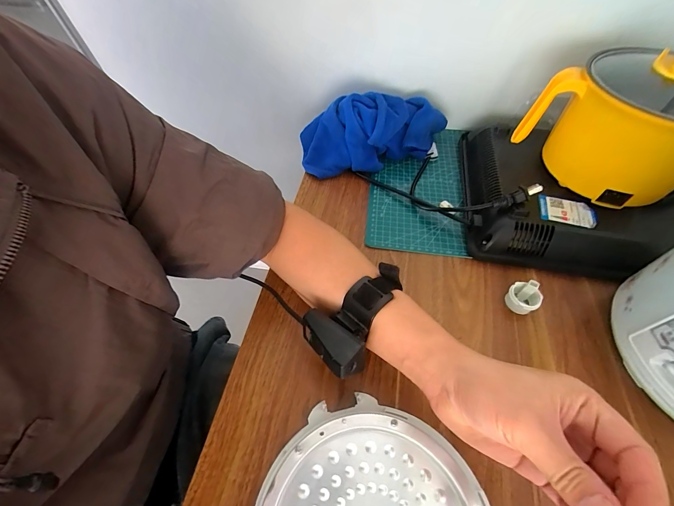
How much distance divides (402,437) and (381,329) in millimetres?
102

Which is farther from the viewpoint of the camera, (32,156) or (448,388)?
(448,388)

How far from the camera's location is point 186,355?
43.0cm

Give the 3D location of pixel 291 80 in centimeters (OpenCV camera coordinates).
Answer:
(-12.7, -47.7, 86.2)

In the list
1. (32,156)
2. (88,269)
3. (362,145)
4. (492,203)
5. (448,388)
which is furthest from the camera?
(362,145)

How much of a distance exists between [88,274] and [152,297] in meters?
0.064

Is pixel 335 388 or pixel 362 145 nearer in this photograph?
pixel 335 388

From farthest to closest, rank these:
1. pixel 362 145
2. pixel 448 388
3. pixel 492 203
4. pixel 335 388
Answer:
pixel 362 145 > pixel 492 203 > pixel 335 388 > pixel 448 388

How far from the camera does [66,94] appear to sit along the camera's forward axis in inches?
7.30

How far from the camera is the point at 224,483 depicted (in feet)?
0.907

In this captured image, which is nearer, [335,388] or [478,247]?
[335,388]

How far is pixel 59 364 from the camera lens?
0.211m

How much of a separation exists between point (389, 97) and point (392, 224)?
0.714 feet

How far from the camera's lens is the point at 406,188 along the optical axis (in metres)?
0.503

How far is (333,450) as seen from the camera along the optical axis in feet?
0.922

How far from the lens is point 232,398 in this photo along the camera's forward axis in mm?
316

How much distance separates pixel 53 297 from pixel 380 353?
0.250 meters

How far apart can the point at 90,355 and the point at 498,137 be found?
581mm

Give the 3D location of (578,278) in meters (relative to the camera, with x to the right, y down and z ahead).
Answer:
(0.312, 0.033, 0.404)

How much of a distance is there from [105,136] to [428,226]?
0.381 m

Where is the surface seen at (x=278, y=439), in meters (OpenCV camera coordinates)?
(-0.056, 0.177, 0.296)

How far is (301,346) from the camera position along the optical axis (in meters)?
0.355

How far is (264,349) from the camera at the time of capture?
34.9cm
